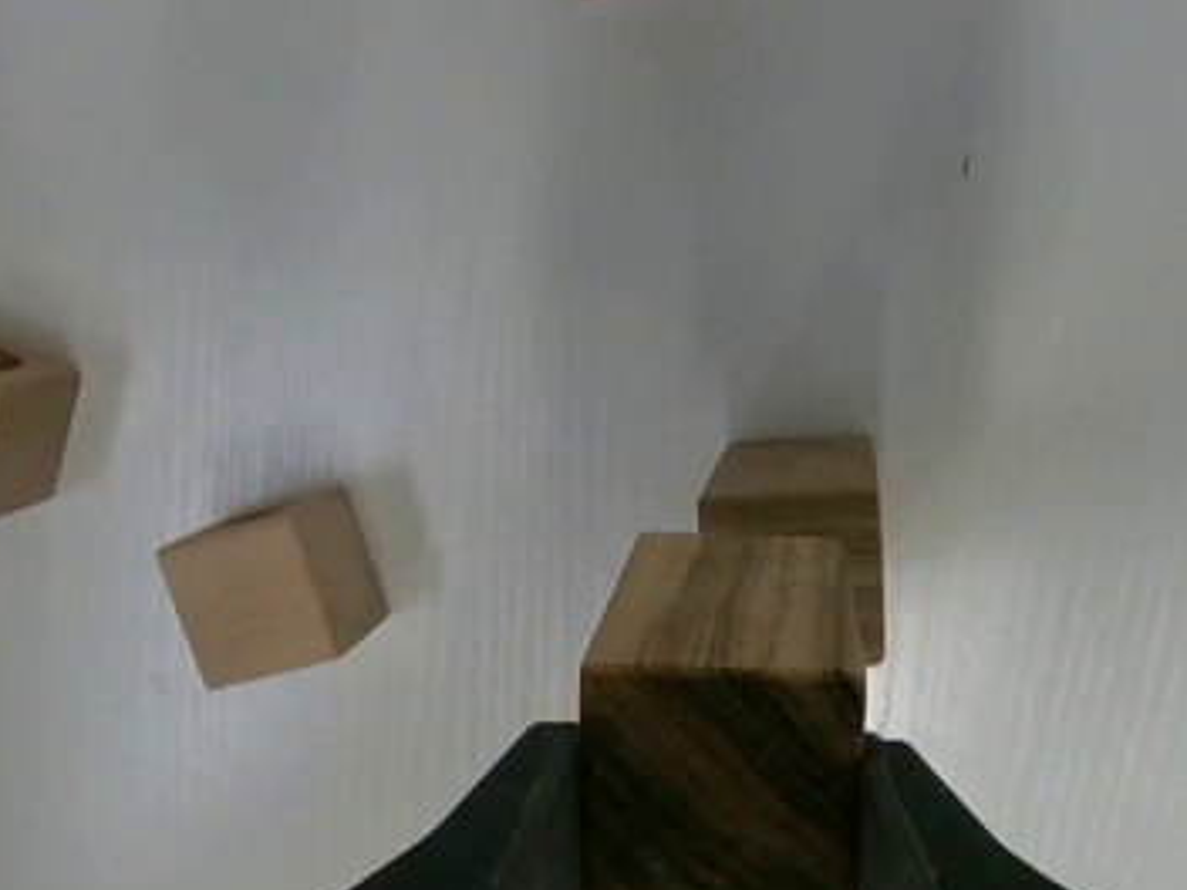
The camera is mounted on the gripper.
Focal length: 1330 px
Let's figure out how wide the cube is.
=> 1.6in
The cube — depth?
=> 10.1in
what is distance of the tower to the camera
=> 8.8in
How far off is the tan wood block from whoever took this picture?
=> 5.4in
